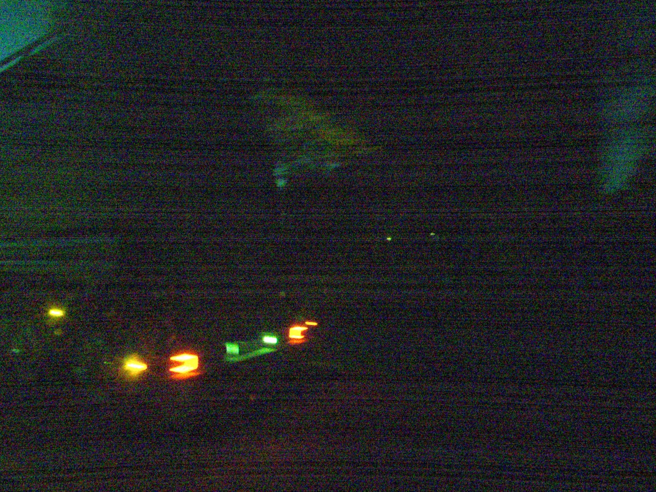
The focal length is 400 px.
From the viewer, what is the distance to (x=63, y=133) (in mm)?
3793

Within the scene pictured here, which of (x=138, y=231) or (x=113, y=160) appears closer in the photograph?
(x=113, y=160)

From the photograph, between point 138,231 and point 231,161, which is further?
point 138,231

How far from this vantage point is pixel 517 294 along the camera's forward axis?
1006cm

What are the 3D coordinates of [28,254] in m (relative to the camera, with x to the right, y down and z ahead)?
(-3.24, 0.09, 4.22)

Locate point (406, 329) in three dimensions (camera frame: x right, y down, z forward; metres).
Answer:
(1.72, 1.76, 8.84)

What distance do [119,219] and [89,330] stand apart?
41.4 inches

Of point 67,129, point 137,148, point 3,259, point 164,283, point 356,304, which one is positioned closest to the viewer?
point 164,283

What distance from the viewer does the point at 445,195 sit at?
27.5 m

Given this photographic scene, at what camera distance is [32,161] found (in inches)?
159

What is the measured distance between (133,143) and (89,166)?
1.93 ft

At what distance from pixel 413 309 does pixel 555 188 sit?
11.2 meters

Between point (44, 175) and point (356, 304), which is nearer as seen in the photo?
point (44, 175)

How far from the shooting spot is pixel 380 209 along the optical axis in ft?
98.7

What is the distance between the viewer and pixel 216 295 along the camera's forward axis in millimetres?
3066

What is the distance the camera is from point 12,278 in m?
5.23

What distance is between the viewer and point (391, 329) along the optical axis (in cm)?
896

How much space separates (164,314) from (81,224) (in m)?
1.78

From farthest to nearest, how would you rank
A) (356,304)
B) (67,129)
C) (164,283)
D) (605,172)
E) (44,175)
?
(605,172) → (356,304) → (44,175) → (67,129) → (164,283)

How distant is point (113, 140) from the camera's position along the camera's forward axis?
11.1 ft

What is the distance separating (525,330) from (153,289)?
7886mm

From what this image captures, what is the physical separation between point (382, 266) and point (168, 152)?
11.2m

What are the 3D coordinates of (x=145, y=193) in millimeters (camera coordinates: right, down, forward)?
(-1715, -471, 3715)
